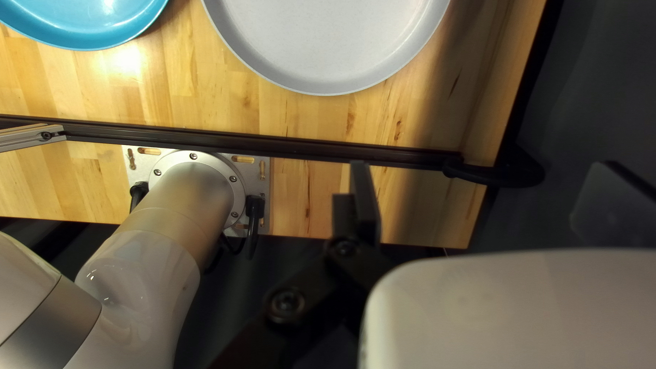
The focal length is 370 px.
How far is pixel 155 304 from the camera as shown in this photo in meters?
0.292

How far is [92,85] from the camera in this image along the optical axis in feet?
1.403

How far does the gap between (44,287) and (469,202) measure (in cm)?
45.8

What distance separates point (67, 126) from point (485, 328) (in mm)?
514

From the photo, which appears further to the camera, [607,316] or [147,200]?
[147,200]

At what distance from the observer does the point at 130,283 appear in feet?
0.994

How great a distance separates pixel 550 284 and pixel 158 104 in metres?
0.455

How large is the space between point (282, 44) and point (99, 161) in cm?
28.5

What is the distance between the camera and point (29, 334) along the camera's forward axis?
0.705 ft

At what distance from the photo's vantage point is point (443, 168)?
0.458 m

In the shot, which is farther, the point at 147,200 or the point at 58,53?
the point at 58,53

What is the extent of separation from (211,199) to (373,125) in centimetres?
20.7

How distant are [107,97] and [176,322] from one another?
29.0 cm

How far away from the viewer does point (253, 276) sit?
1.887ft

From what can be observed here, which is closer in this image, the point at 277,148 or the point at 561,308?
the point at 561,308

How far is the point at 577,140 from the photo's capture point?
41.8 centimetres

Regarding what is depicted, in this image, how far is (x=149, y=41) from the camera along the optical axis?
40.3 cm

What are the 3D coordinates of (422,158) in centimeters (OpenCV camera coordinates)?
(11.8, -3.2, 46.3)

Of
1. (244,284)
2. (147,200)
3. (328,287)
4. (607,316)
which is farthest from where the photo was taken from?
(244,284)

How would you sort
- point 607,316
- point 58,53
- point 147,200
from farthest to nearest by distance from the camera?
point 58,53 → point 147,200 → point 607,316

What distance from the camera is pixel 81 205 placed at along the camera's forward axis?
51.1 centimetres

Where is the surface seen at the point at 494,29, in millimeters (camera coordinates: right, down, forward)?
(176, -164, 394)

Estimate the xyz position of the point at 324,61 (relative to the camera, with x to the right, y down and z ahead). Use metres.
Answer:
(-0.004, -0.135, 0.407)
